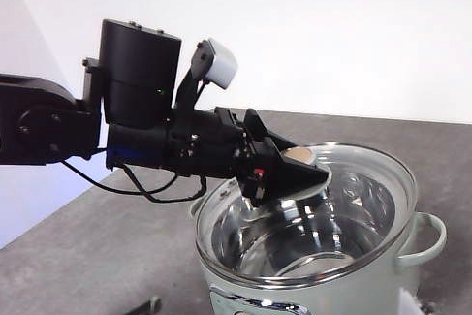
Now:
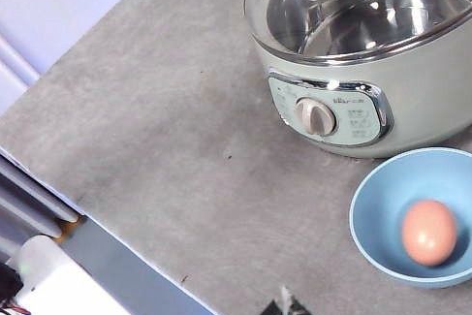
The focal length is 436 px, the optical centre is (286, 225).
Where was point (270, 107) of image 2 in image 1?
[209, 308]
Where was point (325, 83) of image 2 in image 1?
[259, 302]
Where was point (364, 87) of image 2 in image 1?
[293, 307]
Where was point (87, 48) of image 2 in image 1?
[35, 239]
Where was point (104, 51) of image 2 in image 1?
[51, 243]
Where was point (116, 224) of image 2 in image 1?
out of view
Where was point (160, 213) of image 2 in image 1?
out of view
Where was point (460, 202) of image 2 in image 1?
out of view
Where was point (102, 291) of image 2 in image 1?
out of view
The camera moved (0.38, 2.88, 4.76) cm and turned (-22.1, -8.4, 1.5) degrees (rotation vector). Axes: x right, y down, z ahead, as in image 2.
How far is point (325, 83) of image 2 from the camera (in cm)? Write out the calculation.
In image 1: (259, 302)
Lens distortion: small
Corrected for the turn = (259, 302) rotated by (22.1, 8.4, -1.5) degrees = (324, 131)
Parallax in y = 131 - 83 = 48 px
Pixels from centre = 131 - 225 = -94 px
Depth = (focal length · move down - pixels from centre · move ahead) / parallax = (436 · 2.88 - (-94) · 4.76) / 48 = (1255.68 - (-447.44)) / 48 = 1703.12 / 48 = 35.5 cm
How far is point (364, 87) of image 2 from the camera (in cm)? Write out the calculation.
In image 1: (293, 307)
Lens distortion: small
Corrected for the turn = (293, 307) rotated by (22.1, 8.4, -1.5) degrees = (358, 135)
Parallax in y = 135 - 87 = 48 px
Pixels from centre = 135 - 225 = -90 px
Depth = (focal length · move down - pixels from centre · move ahead) / parallax = (436 · 2.88 - (-90) · 4.76) / 48 = (1255.68 - (-428.4)) / 48 = 1684.08 / 48 = 35.1 cm
